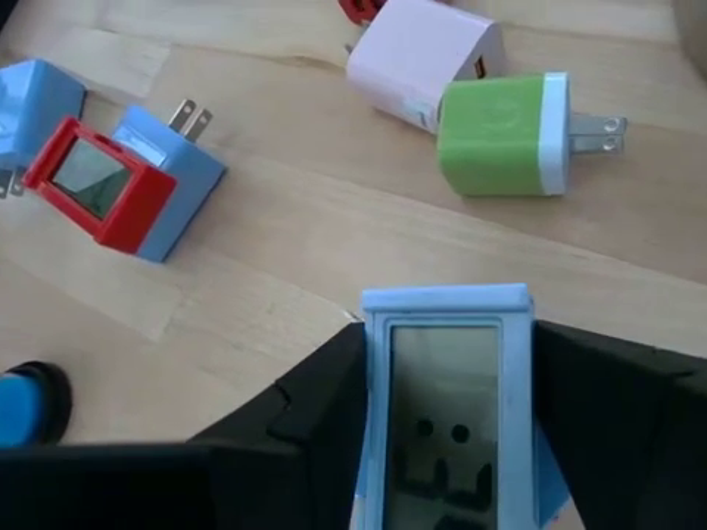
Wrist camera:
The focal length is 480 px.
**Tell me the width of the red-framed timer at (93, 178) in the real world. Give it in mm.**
34 mm.

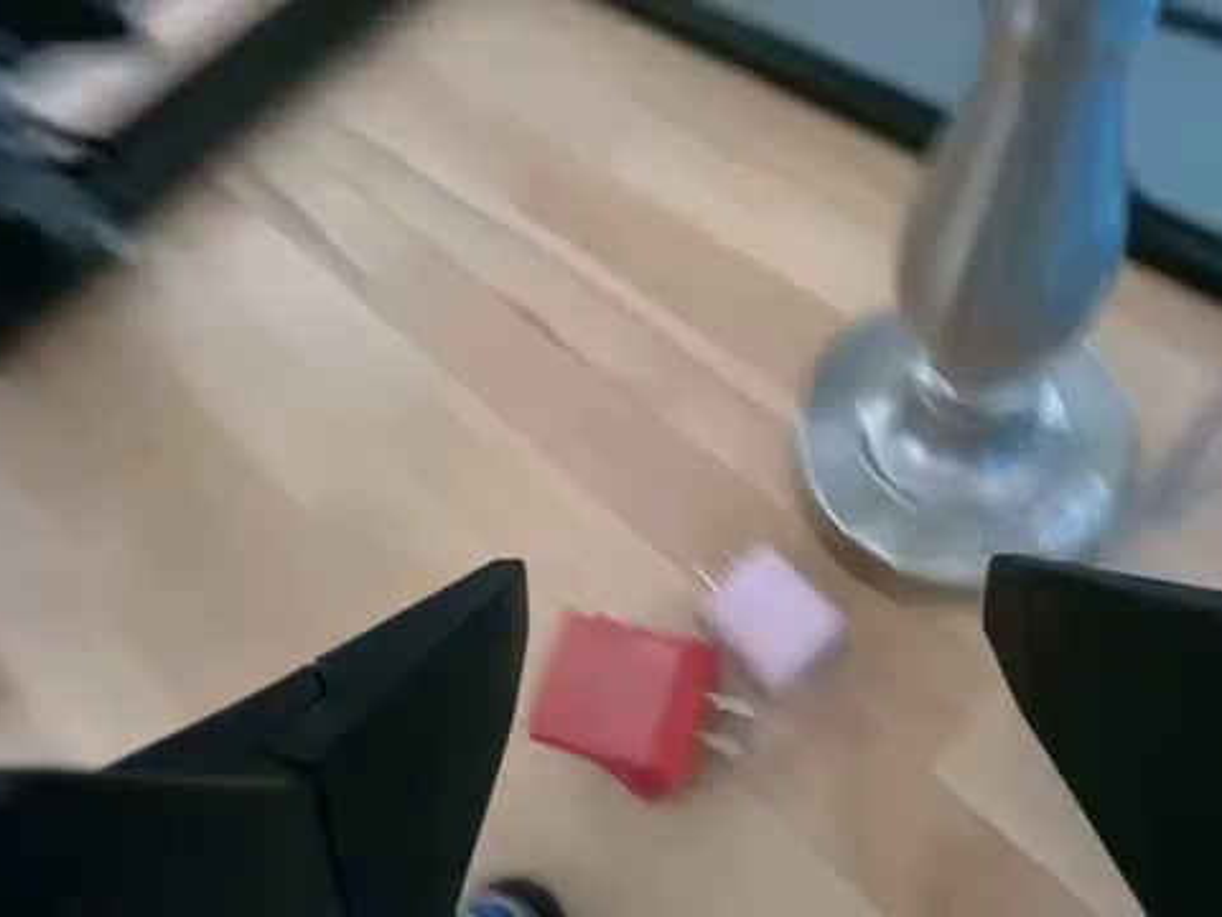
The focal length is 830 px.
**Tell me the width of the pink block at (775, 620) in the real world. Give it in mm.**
47 mm.

